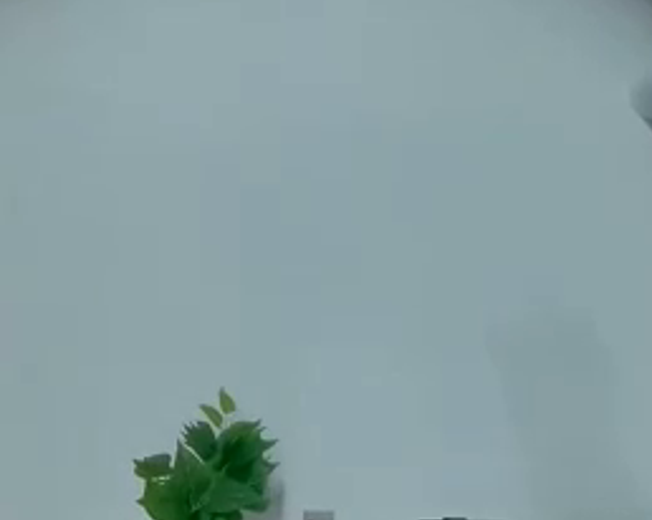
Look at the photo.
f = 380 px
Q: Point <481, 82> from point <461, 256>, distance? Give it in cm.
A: 47.1cm
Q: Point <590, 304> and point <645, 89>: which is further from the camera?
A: Point <645, 89>
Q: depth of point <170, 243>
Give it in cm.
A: 80.8cm
